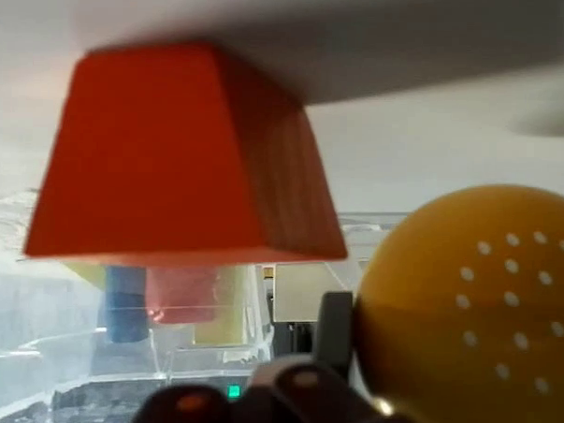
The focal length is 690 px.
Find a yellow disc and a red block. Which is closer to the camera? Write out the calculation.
Yellow disc: pixel (512, 344), depth ~ 13.2 cm
Red block: pixel (183, 179), depth ~ 10.0 cm
Compare the depths: 10.0 < 13.2
Answer: red block
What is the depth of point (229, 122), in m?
0.100
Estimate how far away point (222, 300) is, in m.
0.430
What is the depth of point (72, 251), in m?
0.101
